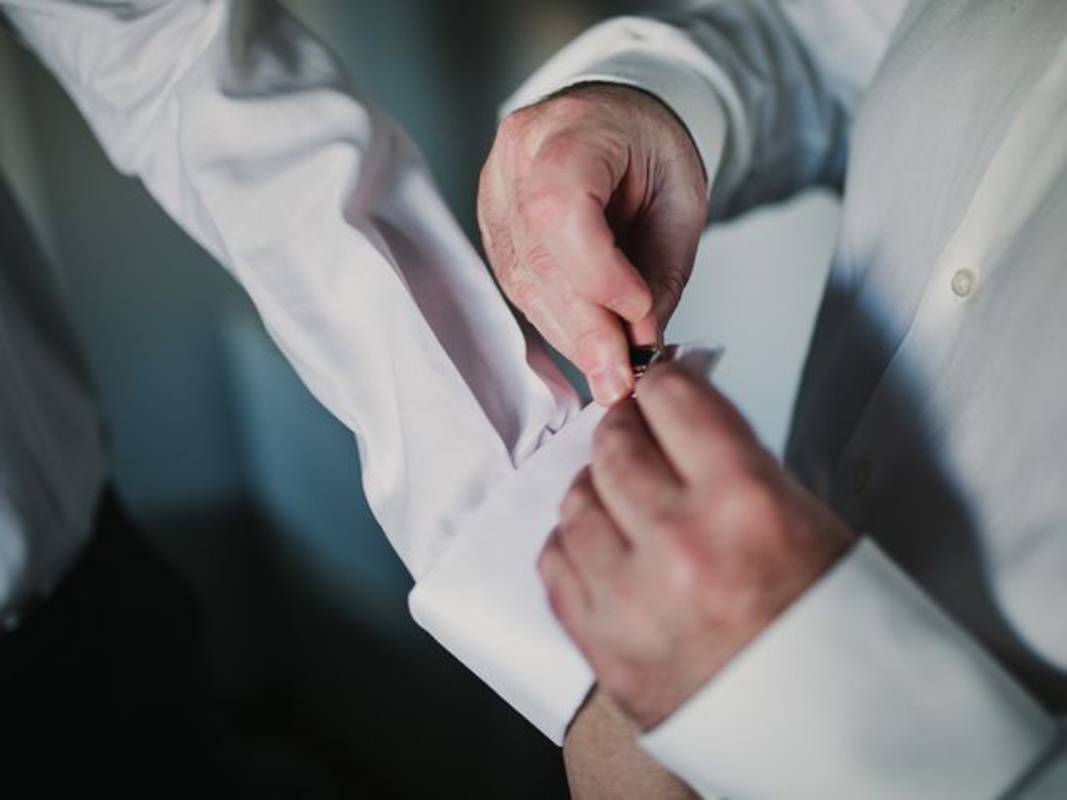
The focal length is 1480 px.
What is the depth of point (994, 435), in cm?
48.0
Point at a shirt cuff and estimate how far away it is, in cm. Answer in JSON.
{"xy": [512, 589], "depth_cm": 46.4}
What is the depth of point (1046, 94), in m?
0.51
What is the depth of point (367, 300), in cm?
51.4
